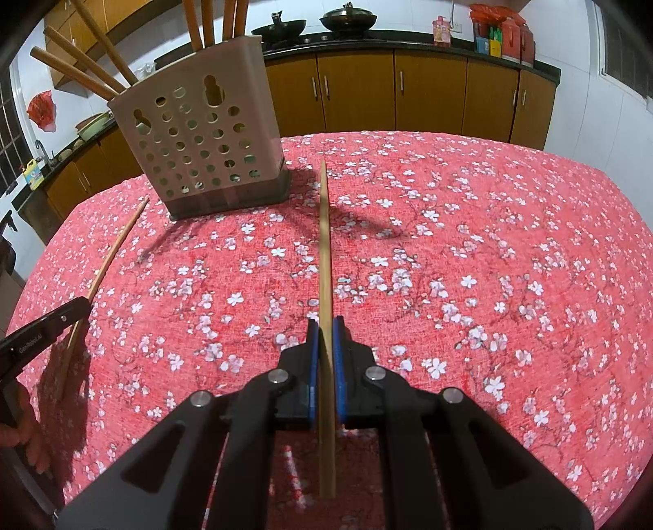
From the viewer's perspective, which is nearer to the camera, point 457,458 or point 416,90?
point 457,458

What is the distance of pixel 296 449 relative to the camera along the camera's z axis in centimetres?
9.3

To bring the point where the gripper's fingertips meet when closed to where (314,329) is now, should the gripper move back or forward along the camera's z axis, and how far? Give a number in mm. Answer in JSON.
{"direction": "back", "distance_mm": 22}

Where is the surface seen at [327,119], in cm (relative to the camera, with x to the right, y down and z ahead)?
(1.2, -77.7, 116.7)

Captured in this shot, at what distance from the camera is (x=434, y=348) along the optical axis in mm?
117

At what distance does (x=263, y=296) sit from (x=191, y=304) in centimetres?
5.4

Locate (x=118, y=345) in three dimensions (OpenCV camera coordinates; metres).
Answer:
(-0.157, 0.060, 0.135)

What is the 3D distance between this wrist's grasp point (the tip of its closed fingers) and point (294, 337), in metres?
0.019

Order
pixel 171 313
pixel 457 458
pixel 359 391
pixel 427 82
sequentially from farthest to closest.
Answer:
pixel 427 82 → pixel 171 313 → pixel 359 391 → pixel 457 458

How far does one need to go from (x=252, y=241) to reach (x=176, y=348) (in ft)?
0.319

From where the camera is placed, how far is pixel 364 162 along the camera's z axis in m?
0.244

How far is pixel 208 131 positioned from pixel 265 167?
0.057 metres

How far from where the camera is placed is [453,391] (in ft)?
0.209

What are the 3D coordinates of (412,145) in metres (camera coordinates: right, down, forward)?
(0.105, -0.146, 0.266)

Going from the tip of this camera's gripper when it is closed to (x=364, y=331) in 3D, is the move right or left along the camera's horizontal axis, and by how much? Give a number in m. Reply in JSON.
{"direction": "right", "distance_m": 0.020}

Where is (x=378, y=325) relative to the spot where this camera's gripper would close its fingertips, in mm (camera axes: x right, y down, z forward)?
(27, -5, 1)

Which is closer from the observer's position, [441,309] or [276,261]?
[441,309]

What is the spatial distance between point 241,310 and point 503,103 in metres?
1.697

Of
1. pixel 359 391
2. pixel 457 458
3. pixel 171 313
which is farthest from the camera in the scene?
pixel 171 313

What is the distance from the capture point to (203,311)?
14.8 cm

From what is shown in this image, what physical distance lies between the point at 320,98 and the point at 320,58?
0.227 meters

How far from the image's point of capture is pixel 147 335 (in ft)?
0.457

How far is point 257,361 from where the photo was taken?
0.124 meters

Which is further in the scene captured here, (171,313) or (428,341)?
(171,313)

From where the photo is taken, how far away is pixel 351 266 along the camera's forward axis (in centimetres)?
15.9

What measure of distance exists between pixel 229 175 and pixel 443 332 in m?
0.196

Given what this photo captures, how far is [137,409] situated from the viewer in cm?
10.4
